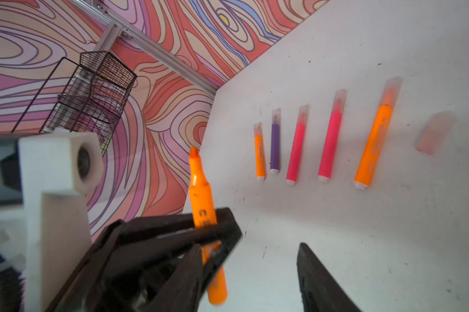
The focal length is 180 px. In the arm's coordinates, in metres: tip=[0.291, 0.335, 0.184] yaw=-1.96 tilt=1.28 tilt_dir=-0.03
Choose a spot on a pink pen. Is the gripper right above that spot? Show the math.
Pink pen: pixel (339, 100)
Spot straight below the gripper: (370, 272)
Gap right in the picture ≈ 0.042 m (measured parallel to the ground, though from here the point appears left of the landing spot)
Gap up in the picture ≈ 0.205 m
Picture right, in the arm's axes = (cos(yaw), sin(yaw)) = (cos(-1.96), sin(-1.96)) = (-0.379, -0.925)
Picture up, in the arm's axes = (-sin(yaw), cos(yaw)) = (0.925, -0.379)
Move = gap right * picture right + gap up * picture up = 0.042 * (-0.379, -0.925) + 0.205 * (0.925, -0.379) = (0.174, -0.117) m
New position = tip + move = (0.291, 0.335) + (0.174, -0.117) = (0.465, 0.218) m
Distance to move = sqrt(0.174^2 + (-0.117)^2) = 0.210 m
Lined up (within 0.02 m)? 0.210 >= 0.02, so no
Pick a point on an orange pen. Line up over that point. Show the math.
Orange pen: pixel (200, 193)
Spot straight below the gripper: (370, 272)
Gap right in the picture ≈ -0.025 m
Gap up in the picture ≈ 0.035 m
Picture right, in the arm's axes = (cos(yaw), sin(yaw)) = (cos(-1.96), sin(-1.96)) = (-0.379, -0.925)
Picture up, in the arm's axes = (-sin(yaw), cos(yaw)) = (0.925, -0.379)
Move = gap right * picture right + gap up * picture up = -0.025 * (-0.379, -0.925) + 0.035 * (0.925, -0.379) = (0.042, 0.010) m
New position = tip + move = (0.291, 0.335) + (0.042, 0.010) = (0.333, 0.345) m
Distance to move = sqrt(0.042^2 + 0.010^2) = 0.043 m
Lined up already (within 0.02 m)? 0.043 >= 0.02, so no
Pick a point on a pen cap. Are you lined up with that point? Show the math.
Pen cap: pixel (391, 90)
Spot straight below the gripper: (370, 272)
Gap right in the picture ≈ 0.097 m
Gap up in the picture ≈ 0.173 m
Picture right, in the arm's axes = (cos(yaw), sin(yaw)) = (cos(-1.96), sin(-1.96)) = (-0.379, -0.925)
Picture up, in the arm's axes = (-sin(yaw), cos(yaw)) = (0.925, -0.379)
Move = gap right * picture right + gap up * picture up = 0.097 * (-0.379, -0.925) + 0.173 * (0.925, -0.379) = (0.123, -0.155) m
New position = tip + move = (0.291, 0.335) + (0.123, -0.155) = (0.414, 0.180) m
Distance to move = sqrt(0.123^2 + (-0.155)^2) = 0.198 m
Lined up (within 0.02 m)? 0.198 >= 0.02, so no
